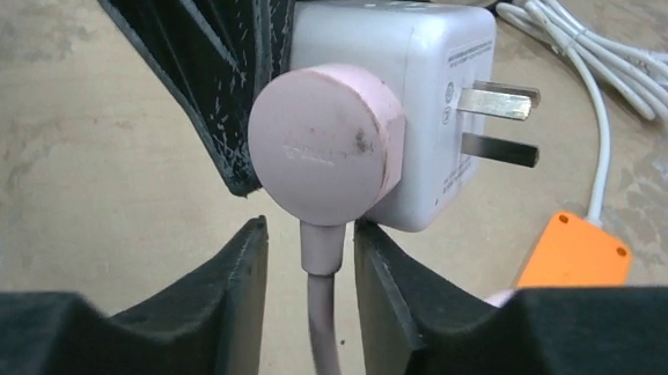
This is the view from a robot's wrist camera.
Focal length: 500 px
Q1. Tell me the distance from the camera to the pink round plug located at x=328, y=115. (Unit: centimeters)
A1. Approx. 10.8 centimetres

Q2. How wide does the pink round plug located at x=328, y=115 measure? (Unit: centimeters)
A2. Approx. 3.5 centimetres

